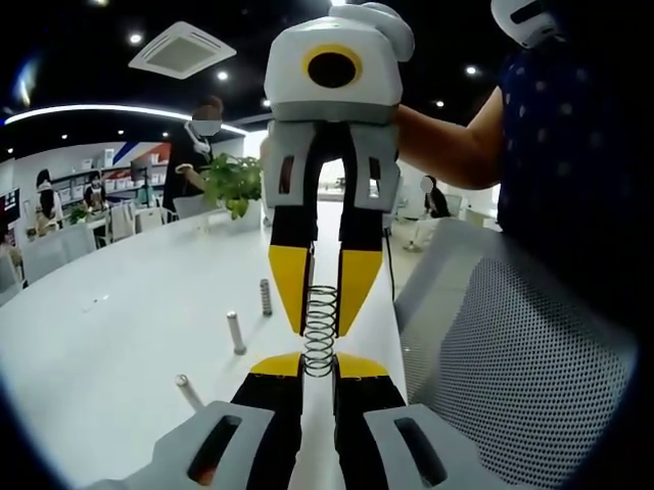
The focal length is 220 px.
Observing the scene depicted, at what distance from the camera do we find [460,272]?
0.786 feet

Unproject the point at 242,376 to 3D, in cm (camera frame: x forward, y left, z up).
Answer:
(19.7, 9.0, -13.5)

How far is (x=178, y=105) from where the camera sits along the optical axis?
270.9cm

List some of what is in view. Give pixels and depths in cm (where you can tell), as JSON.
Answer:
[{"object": "white table", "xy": [113, 327]}, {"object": "bare pin", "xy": [189, 391], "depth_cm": 12.1}]

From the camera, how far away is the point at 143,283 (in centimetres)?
36.8

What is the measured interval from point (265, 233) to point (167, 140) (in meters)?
4.524

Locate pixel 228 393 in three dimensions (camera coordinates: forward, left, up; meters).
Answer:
(0.171, 0.098, -0.144)

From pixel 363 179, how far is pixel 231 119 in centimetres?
544.3

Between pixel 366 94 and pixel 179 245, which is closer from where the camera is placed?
pixel 366 94

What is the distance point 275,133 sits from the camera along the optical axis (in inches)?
4.70

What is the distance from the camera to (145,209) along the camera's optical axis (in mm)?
2115

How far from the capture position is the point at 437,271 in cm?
28.4

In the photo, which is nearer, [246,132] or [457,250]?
[457,250]

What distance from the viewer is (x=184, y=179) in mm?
1118

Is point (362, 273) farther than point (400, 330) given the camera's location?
No

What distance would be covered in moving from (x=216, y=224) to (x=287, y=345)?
0.935 metres

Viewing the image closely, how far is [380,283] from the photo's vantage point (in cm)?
42.7

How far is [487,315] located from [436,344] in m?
0.078
